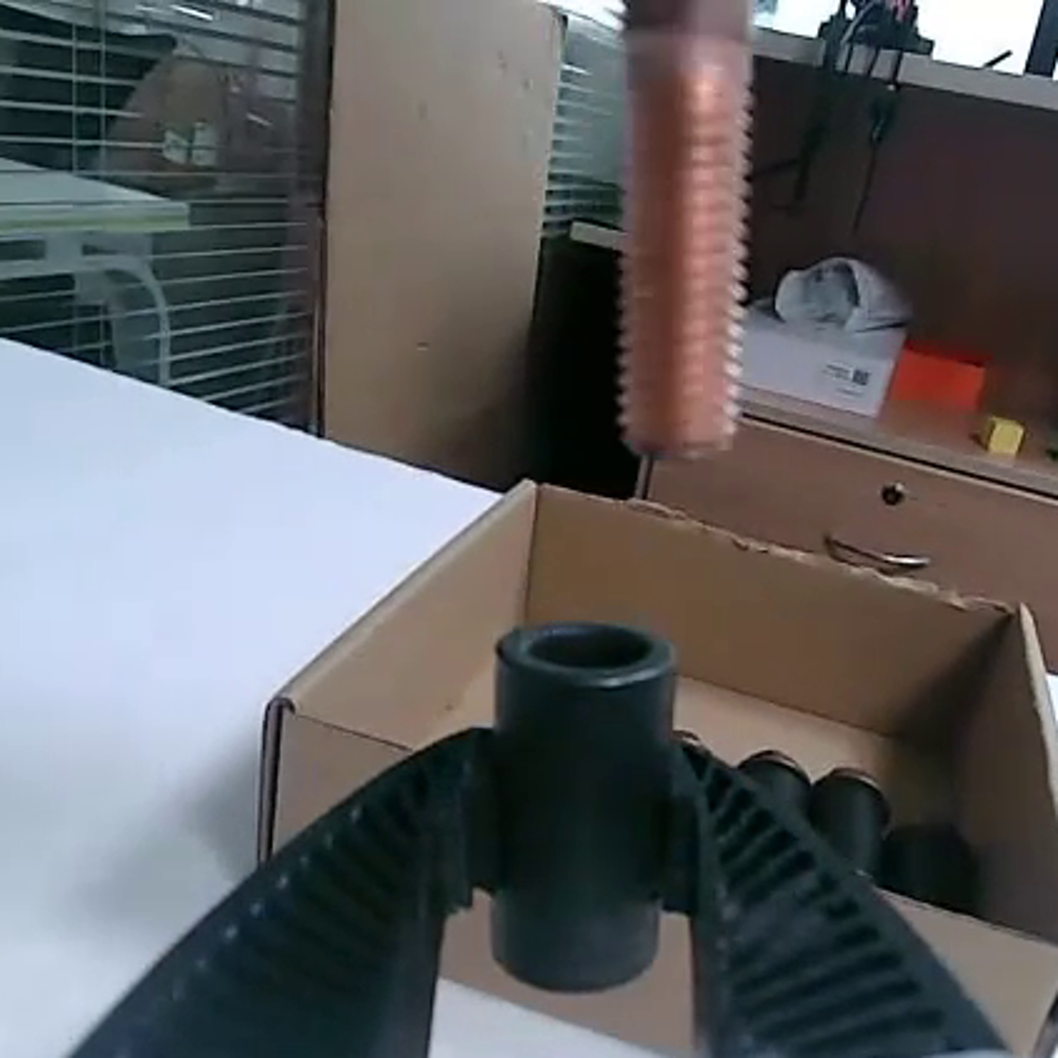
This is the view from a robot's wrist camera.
Q1. Grasp planning: width of the sleeve?
A1. 19 millimetres.

Q2. The sleeve, length end to end?
A2. 42 millimetres.

Q3. i need the depth for the sleeve
A3. 119 millimetres.

